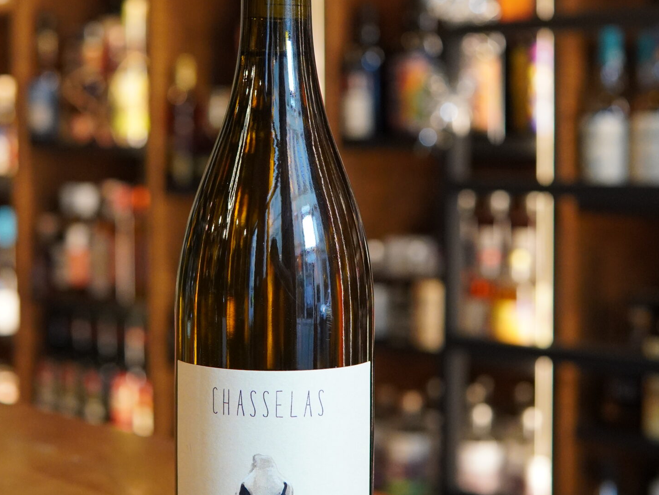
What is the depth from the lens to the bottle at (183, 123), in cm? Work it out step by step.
Edges: (182, 54), (182, 192)
True span parallel to the image plane ≈ 29.8 cm
Apparent span = 192 - 54 = 138 px
Focal length ≈ 1460 px
Distance from the camera = focal length × true span / apparent span = 1460 × 29.8 / 138 = 315.3 cm
